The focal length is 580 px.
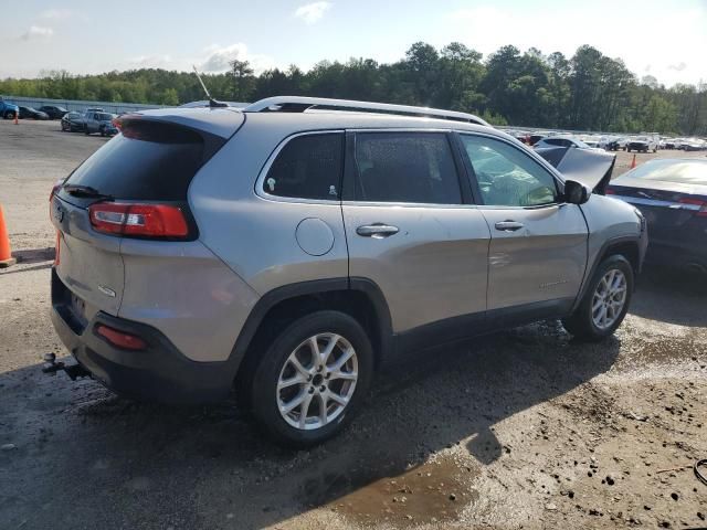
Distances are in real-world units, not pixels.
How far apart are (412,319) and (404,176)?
0.87 m

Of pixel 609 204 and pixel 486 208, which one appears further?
pixel 609 204

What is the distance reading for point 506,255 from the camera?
13.0 feet

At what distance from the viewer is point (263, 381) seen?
294cm

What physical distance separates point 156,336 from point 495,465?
1.97 meters

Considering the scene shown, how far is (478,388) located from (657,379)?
1493 mm

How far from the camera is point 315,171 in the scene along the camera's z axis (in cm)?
316

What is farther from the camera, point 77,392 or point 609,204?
point 609,204

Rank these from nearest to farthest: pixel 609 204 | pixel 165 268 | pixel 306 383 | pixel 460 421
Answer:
pixel 165 268 < pixel 306 383 < pixel 460 421 < pixel 609 204

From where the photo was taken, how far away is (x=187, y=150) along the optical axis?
2.89 metres

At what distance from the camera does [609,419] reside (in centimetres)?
383

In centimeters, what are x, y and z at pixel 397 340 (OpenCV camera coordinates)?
(26, 45, 349)

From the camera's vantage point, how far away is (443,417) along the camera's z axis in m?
3.74

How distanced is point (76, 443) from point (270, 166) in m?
1.88

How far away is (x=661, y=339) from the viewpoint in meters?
5.36

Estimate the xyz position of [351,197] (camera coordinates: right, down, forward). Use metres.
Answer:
(-0.01, -0.38, 3.23)

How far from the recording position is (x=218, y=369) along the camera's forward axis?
9.28 ft

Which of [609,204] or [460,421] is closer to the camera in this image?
[460,421]

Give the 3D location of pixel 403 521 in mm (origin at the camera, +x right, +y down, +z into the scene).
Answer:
(237, 1213, 2744)

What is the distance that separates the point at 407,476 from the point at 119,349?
5.28 ft

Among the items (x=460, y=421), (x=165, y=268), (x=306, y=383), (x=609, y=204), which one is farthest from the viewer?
(x=609, y=204)

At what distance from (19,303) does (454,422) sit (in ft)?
13.4

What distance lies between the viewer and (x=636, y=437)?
3.60m
